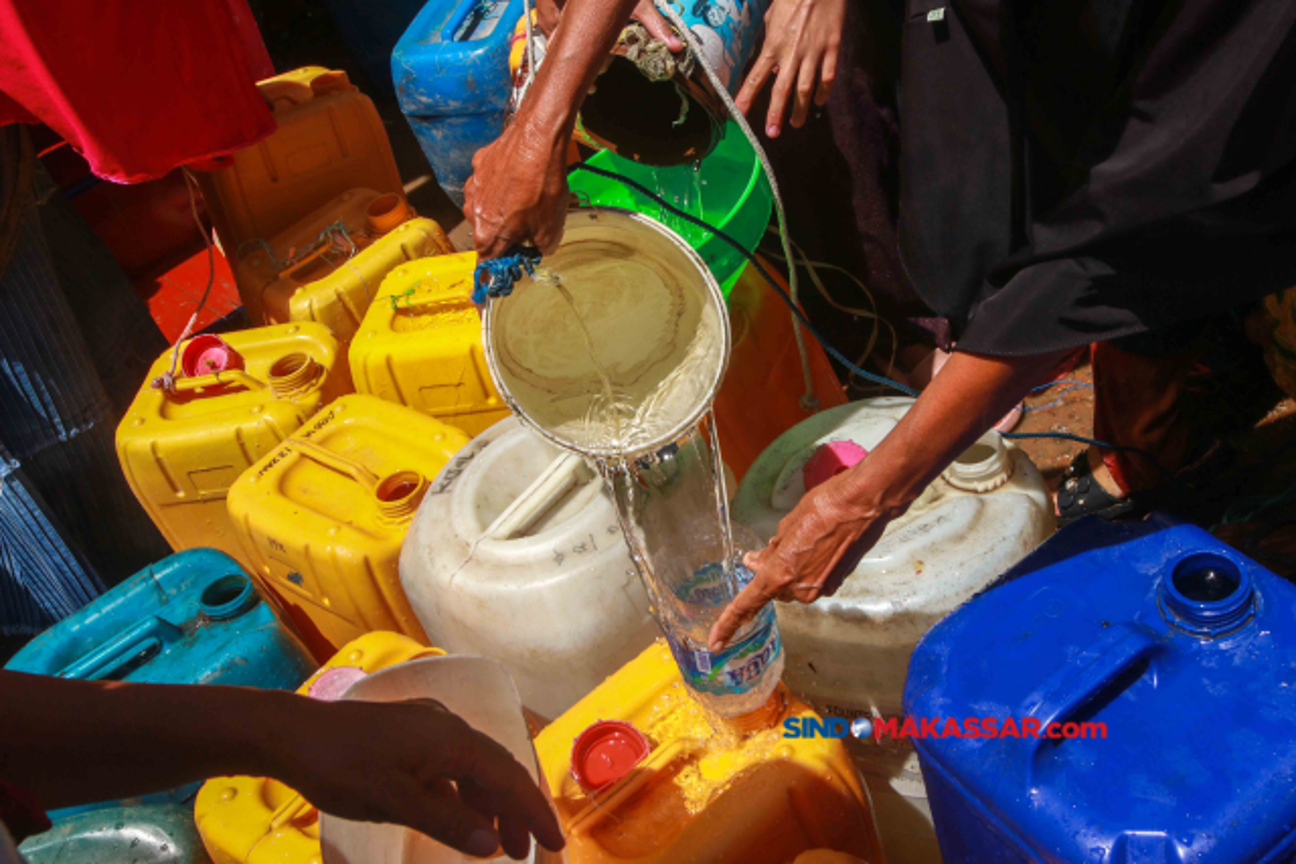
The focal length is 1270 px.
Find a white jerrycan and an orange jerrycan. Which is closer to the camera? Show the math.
White jerrycan: at (527, 567), depth ~ 122.2 cm
Orange jerrycan: at (341, 516), depth ~ 142.1 cm
Compare the depths: 122.2 < 142.1
Closer to the camera: white jerrycan
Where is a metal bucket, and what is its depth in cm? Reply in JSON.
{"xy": [612, 336], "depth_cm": 116.2}
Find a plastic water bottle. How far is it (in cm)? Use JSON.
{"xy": [697, 571], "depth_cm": 122.0}
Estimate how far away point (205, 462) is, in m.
1.590
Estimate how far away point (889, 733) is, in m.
1.166
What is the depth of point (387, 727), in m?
0.802
